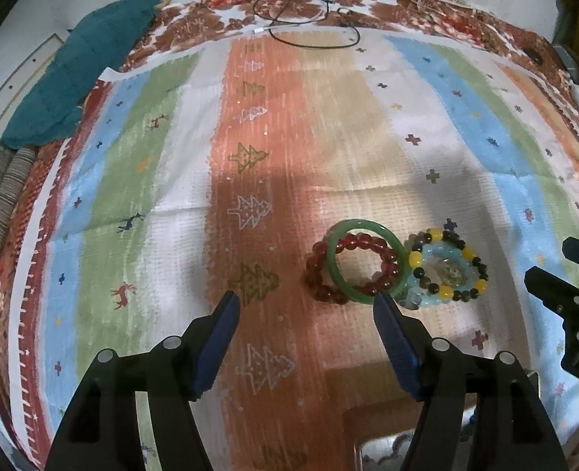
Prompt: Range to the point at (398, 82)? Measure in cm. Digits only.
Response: 29.4

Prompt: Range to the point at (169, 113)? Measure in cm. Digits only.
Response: 29.8

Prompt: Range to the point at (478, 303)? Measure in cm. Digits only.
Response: 17.2

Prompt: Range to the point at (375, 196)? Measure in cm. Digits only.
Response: 22.2

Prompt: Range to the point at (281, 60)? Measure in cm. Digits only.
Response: 32.8

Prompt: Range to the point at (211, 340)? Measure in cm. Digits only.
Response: 8.3

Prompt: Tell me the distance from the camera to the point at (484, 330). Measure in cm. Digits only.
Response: 16.1

